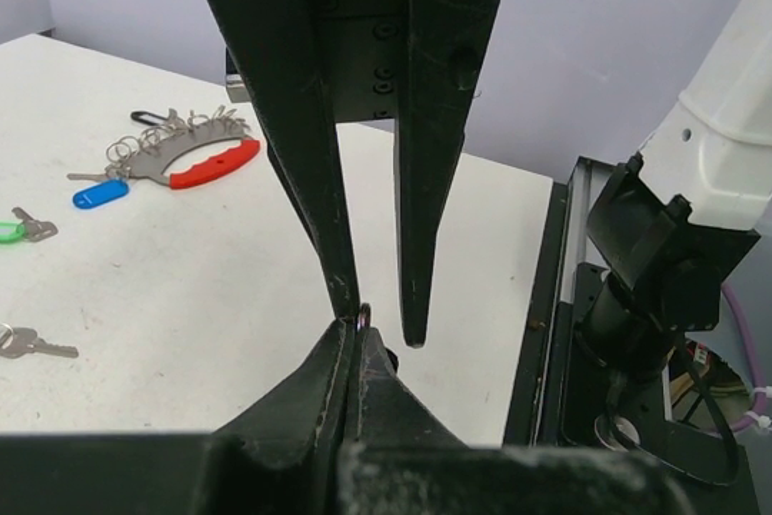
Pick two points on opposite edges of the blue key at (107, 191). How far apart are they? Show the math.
True span ≈ 4.8 cm
Opposite edges: (73, 204), (127, 184)
Span in the image = sqrt((127 - 73)^2 + (204 - 184)^2) = 58 px
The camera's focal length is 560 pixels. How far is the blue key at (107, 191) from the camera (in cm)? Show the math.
Depth = focal length * true span / span in the image = 560 * 4.8 / 58 = 46.3 cm
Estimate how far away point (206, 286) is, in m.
0.430
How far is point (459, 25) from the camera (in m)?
0.120
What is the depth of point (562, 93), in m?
0.619
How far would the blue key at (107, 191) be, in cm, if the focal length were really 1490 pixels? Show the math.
Depth = focal length * true span / span in the image = 1490 * 4.8 / 58 = 123.3 cm
